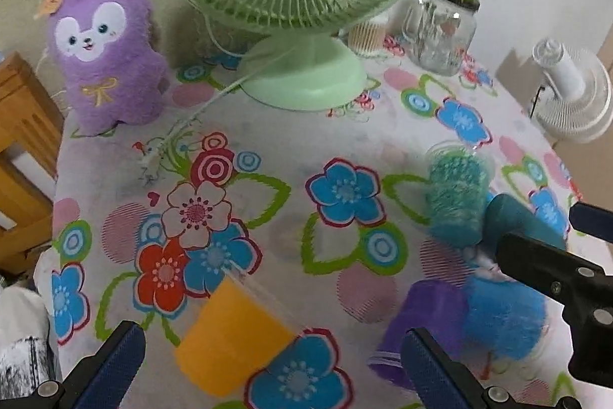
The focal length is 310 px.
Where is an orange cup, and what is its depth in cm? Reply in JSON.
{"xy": [235, 339], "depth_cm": 19.0}
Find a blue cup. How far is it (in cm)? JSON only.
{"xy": [503, 319], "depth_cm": 18.2}
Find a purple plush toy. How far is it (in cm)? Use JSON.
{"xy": [107, 46], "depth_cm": 25.4}
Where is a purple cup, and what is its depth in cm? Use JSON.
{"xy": [433, 308], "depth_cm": 19.3}
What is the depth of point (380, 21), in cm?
34.0
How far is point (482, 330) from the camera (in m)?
0.193
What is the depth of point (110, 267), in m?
0.274
